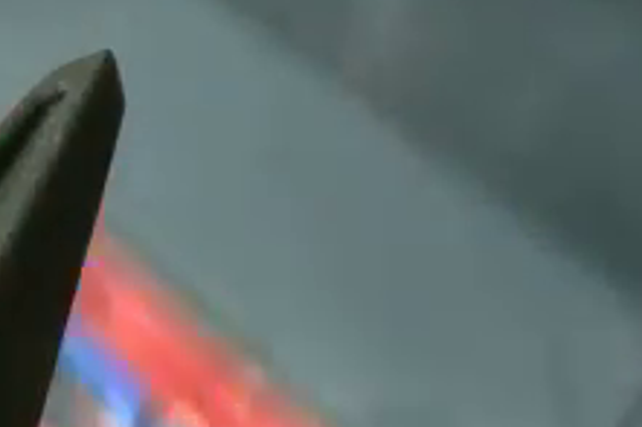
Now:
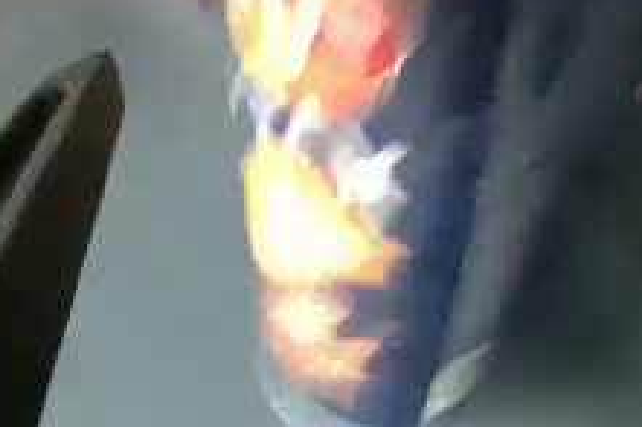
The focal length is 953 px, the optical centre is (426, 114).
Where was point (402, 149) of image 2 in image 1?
out of view
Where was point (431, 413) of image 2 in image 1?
out of view
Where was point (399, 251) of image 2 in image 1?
out of view
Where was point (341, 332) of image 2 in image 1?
out of view
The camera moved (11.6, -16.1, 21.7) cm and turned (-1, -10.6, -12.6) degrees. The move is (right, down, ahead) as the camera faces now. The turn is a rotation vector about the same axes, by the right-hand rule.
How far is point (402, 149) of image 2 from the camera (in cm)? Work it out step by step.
In image 1: out of view, so can't triangulate
Estimated depth ≈ 16.3 cm
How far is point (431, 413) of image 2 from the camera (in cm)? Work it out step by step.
In image 1: out of view, so can't triangulate
Estimated depth ≈ 26.0 cm
